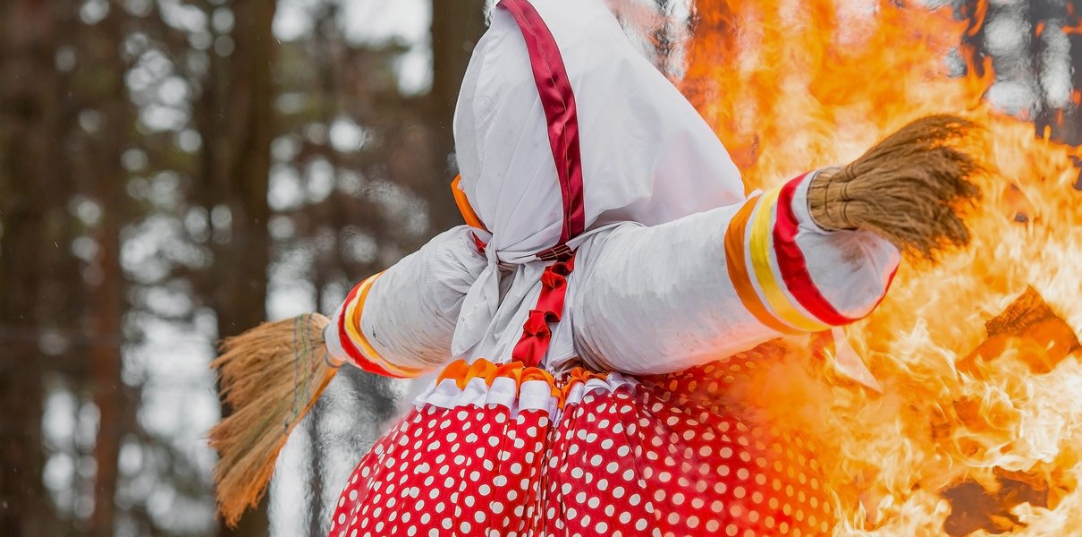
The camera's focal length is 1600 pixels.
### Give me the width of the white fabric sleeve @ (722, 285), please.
0.8 feet.

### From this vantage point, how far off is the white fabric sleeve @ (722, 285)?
8.4 feet.

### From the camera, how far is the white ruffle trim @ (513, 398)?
9.1 feet.

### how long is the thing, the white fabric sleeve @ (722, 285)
1.7 feet.

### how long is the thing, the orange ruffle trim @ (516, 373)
1.0 feet.

